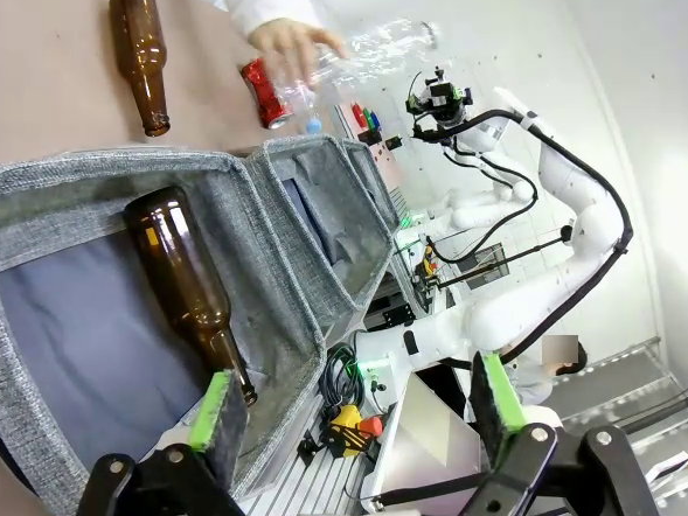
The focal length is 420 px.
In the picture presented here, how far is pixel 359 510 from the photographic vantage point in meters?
0.762

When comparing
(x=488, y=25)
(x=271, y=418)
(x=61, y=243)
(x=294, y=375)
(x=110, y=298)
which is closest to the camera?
(x=61, y=243)

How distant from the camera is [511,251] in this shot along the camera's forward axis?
3.031 metres

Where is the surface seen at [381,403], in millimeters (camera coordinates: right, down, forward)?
(90, 350, 977)

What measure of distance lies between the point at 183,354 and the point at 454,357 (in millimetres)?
739

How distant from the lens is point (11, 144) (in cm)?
22.4

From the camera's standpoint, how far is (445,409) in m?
1.212

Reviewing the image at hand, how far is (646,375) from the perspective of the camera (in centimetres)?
279.4

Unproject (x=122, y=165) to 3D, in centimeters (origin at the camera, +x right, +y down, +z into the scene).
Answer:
(-14.3, -6.0, 24.3)

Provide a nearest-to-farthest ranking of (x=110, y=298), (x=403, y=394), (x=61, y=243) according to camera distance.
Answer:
(x=61, y=243) < (x=110, y=298) < (x=403, y=394)

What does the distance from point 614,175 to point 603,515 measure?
3432 mm

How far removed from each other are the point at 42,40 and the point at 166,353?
0.292 metres

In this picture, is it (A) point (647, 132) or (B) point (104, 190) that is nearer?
(B) point (104, 190)

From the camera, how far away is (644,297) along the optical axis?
2944 millimetres

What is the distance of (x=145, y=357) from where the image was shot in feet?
0.950

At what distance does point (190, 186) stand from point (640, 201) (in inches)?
133.40

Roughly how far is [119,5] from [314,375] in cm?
42.0

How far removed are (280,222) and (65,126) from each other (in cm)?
23.5

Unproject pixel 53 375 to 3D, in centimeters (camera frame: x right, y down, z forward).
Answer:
(-17.8, 7.2, 21.0)

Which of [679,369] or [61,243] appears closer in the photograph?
[61,243]

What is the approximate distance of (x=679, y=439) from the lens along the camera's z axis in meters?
2.029

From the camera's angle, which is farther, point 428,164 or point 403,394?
point 428,164

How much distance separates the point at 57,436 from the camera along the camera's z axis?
140 mm
